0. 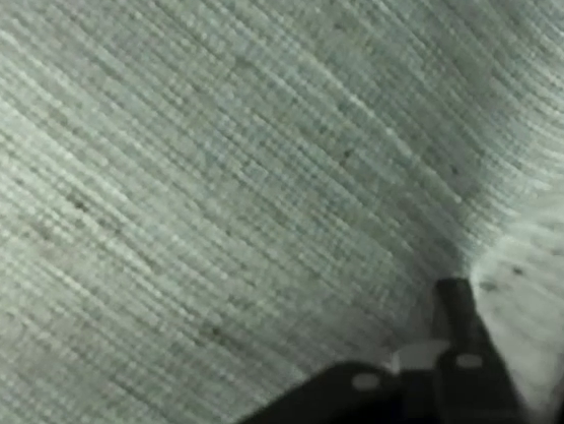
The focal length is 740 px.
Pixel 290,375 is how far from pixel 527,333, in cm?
6.1 centimetres.
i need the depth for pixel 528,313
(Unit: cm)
13.5 centimetres.
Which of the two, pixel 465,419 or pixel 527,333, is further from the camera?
Pixel 527,333.
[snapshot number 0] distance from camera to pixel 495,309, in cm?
14.4 centimetres.
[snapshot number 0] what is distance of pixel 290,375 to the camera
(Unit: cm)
17.4 centimetres.
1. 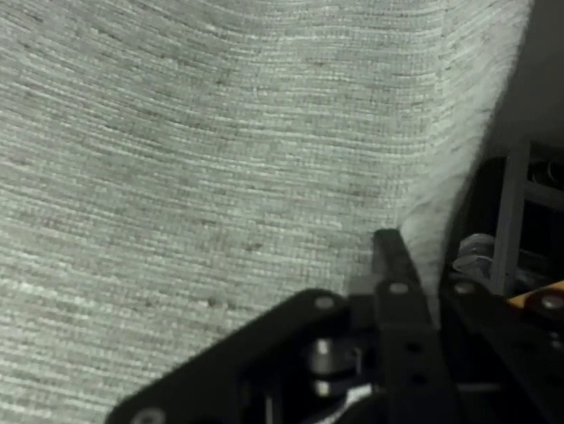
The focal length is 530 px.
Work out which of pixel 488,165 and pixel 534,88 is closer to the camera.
Pixel 534,88.
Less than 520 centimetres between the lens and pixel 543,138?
Yep.
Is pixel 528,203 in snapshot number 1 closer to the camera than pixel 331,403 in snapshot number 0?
Nope.
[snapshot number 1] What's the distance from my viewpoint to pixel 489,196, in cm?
252.2 centimetres.
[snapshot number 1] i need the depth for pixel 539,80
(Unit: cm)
200.4 centimetres.
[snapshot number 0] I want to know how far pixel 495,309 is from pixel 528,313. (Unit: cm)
1.0 centimetres.
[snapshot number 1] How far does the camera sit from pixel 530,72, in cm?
198.3 centimetres.
